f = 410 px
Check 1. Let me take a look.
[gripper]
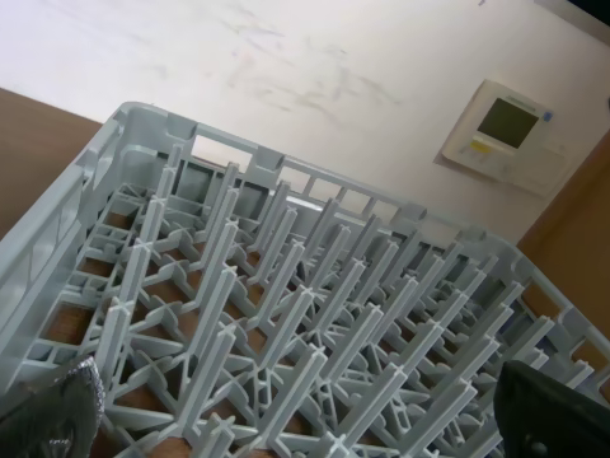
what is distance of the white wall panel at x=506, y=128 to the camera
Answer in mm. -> 639 mm
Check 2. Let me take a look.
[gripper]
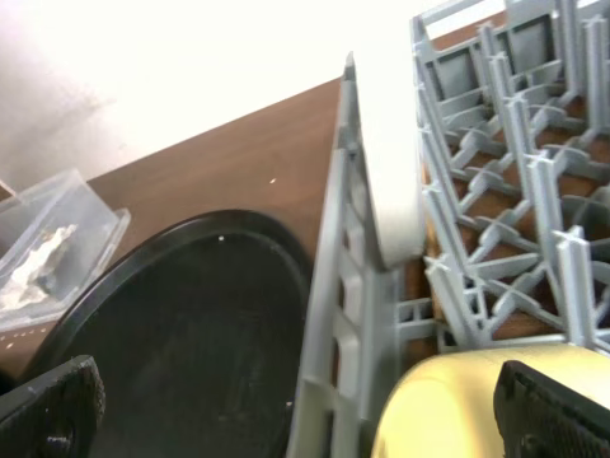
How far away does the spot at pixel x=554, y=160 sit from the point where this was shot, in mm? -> 279 mm
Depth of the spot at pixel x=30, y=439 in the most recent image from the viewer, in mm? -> 70 mm
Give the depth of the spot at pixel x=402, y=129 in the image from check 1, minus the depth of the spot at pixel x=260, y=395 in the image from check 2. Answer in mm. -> 329 mm
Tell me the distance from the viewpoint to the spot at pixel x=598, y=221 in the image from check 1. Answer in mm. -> 637 mm
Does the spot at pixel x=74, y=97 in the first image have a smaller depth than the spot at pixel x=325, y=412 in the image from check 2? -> No
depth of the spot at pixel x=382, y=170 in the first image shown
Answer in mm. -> 650 mm
